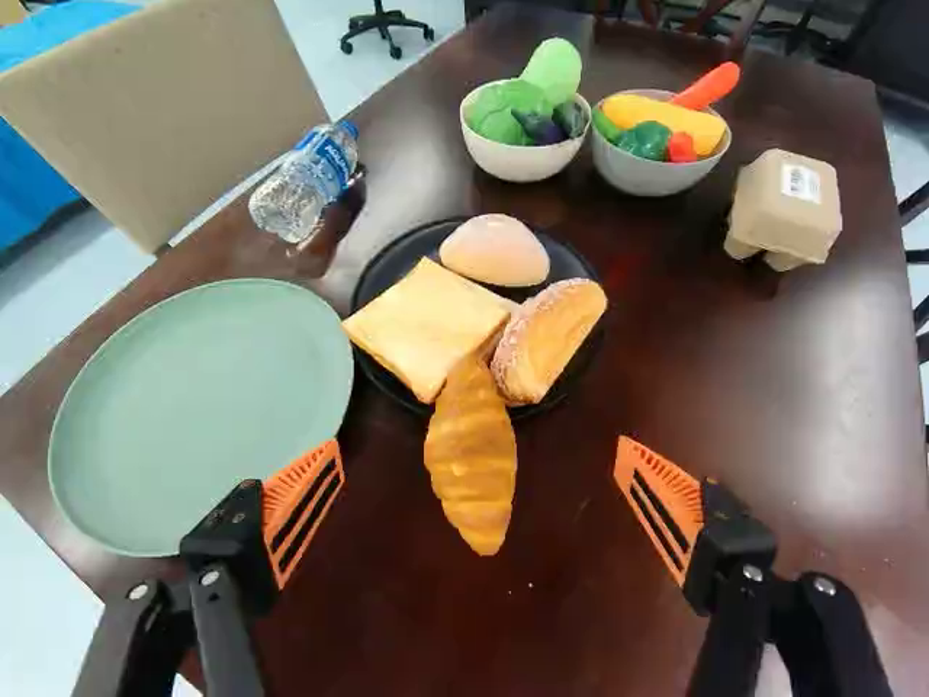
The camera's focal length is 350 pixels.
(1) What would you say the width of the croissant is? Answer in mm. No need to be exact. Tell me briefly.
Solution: Around 66 mm across.
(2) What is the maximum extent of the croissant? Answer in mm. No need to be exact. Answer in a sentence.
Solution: It measures roughly 142 mm.
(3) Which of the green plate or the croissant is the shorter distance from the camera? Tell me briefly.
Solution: The croissant, it seems.
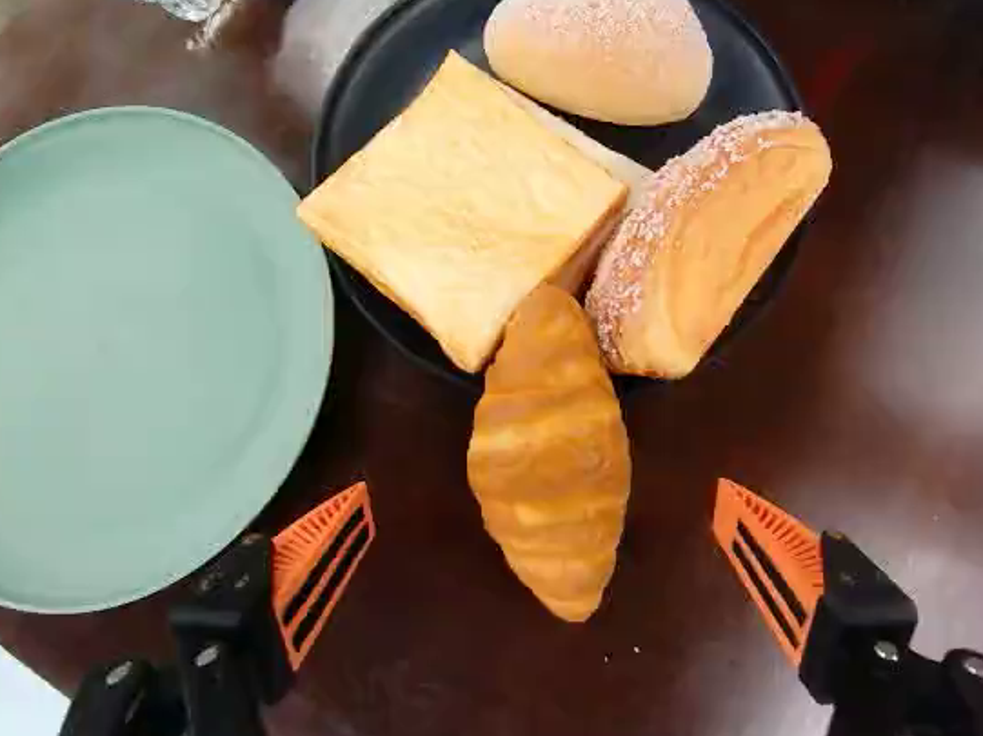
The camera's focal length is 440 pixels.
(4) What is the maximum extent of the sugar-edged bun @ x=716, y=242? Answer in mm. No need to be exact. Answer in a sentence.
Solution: It measures roughly 132 mm.
